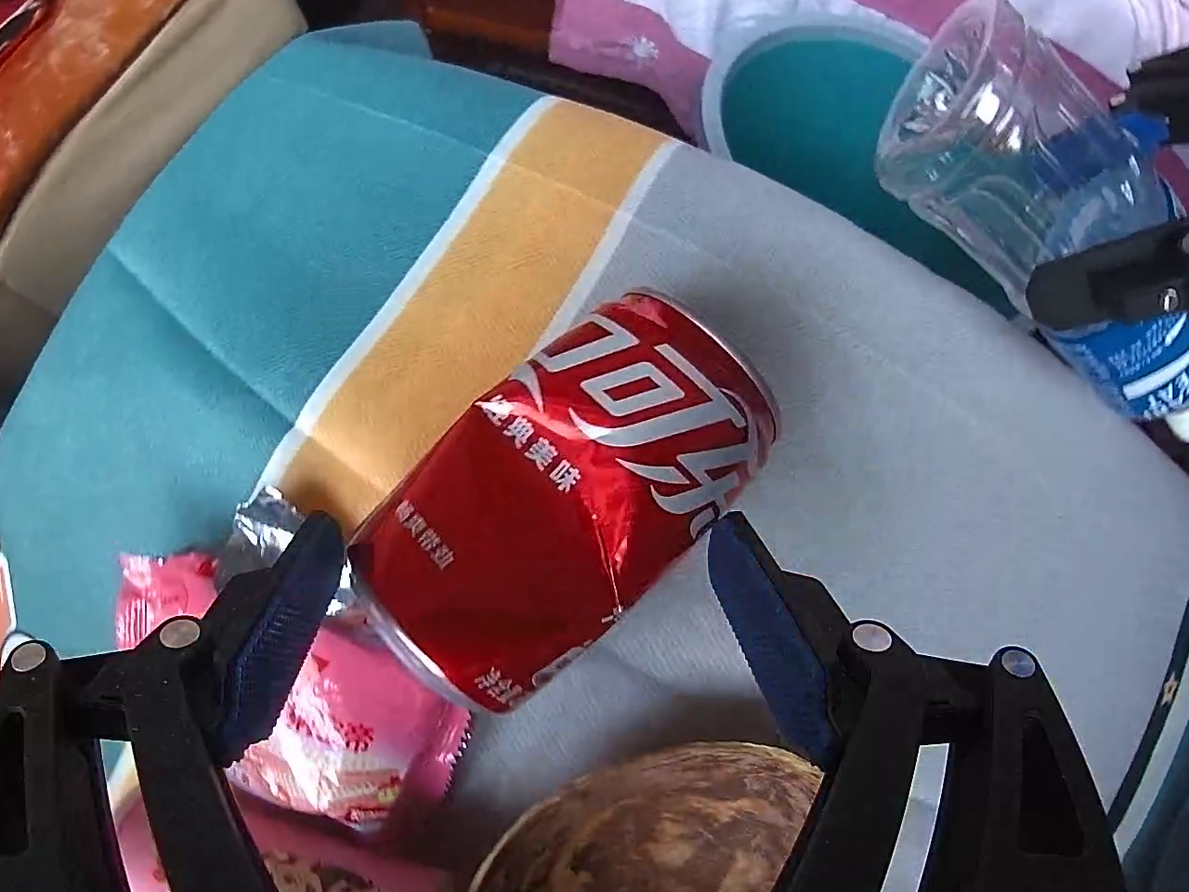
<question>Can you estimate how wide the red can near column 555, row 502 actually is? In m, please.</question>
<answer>Looks like 0.054 m.</answer>
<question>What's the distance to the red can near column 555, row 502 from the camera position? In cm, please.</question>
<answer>It's 11.0 cm away.</answer>
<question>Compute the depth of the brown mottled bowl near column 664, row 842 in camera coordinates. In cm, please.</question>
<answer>11.9 cm.</answer>
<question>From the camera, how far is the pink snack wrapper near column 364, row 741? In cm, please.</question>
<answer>11.2 cm.</answer>
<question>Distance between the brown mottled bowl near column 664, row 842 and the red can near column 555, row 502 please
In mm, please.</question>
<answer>Approximately 115 mm.</answer>
